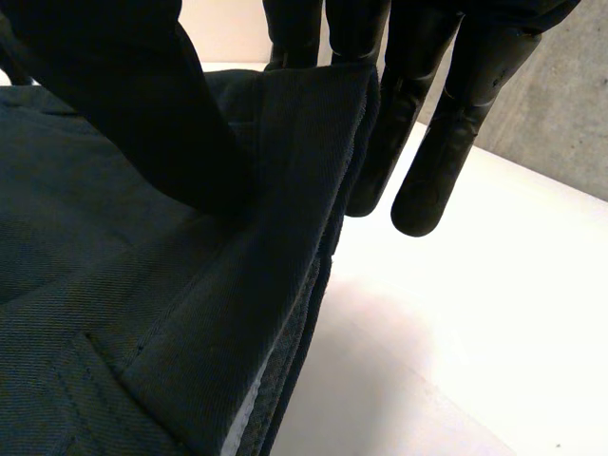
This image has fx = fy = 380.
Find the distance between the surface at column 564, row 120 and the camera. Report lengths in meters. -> approximately 0.574m
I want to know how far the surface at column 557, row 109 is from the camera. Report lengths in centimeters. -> approximately 57.7cm
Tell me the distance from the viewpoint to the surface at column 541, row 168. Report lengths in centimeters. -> approximately 61.4cm
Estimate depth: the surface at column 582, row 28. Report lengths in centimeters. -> approximately 53.2cm
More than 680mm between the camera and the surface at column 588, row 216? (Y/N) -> N
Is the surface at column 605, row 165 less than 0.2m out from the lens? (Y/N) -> N
